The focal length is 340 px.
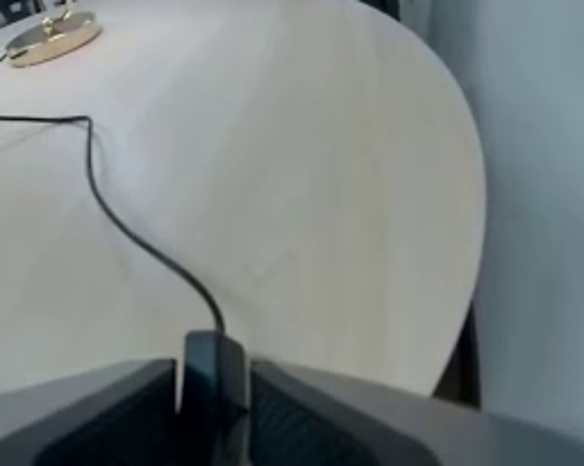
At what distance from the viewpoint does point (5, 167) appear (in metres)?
0.21

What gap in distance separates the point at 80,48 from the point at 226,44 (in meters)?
0.22

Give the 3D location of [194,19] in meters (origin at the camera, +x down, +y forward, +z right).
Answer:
(-0.293, 0.403, -0.123)

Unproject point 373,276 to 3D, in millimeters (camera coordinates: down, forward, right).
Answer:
(20, 158, 37)

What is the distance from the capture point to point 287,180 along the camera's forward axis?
19.7 centimetres

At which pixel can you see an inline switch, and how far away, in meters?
(212, 417), 0.101 meters

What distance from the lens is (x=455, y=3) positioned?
0.97 metres

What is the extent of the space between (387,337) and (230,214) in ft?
0.32

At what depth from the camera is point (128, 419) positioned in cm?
7.4

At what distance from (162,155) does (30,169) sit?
11.0 cm

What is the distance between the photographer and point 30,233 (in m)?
0.17

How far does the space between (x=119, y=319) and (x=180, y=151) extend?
4.77 inches

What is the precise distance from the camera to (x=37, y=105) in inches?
10.65

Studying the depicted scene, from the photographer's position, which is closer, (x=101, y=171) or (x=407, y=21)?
(x=101, y=171)

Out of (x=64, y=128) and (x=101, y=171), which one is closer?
(x=101, y=171)

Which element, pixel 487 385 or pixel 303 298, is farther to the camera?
pixel 487 385

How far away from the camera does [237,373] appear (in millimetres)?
111

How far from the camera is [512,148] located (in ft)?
2.30
